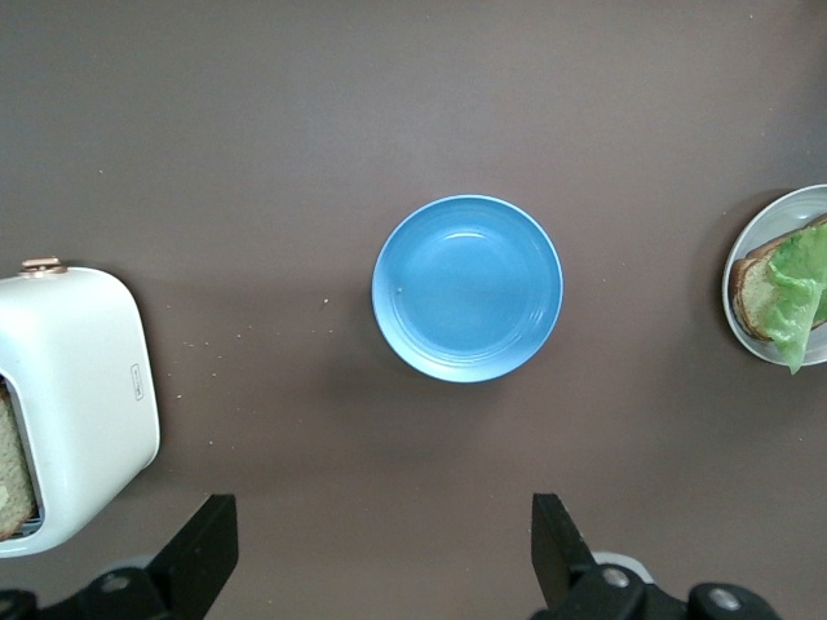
Operator: To avoid a collision with the toaster, should the gripper sidestep left or right?
Robot: right
Operator: Looking at the image, are the gripper's fingertips to the left or to the right of the blue plate at 467,274?
Robot: left
Operator: The blue plate at 467,274 doesn't move. Which direction in the frame, up or down, does the toaster have to travel to reach it?
Robot: up
Operator: do the fingertips undershoot the blue plate at 467,274 when the gripper goes 20 inches forward? (yes/no)
Robot: no
